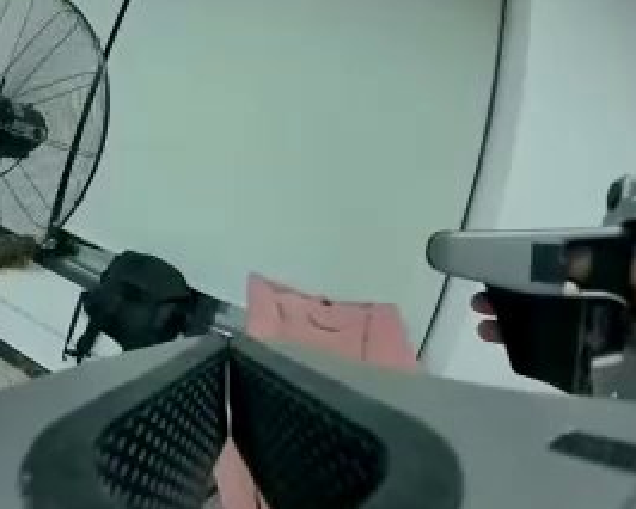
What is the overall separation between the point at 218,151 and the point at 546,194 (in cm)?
137.0

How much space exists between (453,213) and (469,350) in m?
0.56

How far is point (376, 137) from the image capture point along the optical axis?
1516 millimetres

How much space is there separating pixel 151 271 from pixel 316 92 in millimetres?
1047

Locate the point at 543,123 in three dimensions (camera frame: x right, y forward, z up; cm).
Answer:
(94.4, 135.9, 47.1)

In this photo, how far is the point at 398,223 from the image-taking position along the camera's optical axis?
1581mm

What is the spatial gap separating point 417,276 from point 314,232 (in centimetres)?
48.2

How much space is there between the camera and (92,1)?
128.7cm

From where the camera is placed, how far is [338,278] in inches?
63.01

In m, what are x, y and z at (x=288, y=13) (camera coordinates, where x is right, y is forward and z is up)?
(-0.090, 1.392, 1.080)

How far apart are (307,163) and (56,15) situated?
1.11 meters

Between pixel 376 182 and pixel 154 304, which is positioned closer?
pixel 154 304

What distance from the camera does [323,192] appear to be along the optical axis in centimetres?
153.6

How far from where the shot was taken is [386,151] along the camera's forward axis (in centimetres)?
152.9

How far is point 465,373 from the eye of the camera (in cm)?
149.9

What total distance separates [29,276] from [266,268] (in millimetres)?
1172

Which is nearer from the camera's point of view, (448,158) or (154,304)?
(154,304)

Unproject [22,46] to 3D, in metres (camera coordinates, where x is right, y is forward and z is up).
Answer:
(-0.774, 0.633, 0.521)

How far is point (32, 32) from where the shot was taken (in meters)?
0.62

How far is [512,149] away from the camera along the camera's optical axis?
4.497 ft
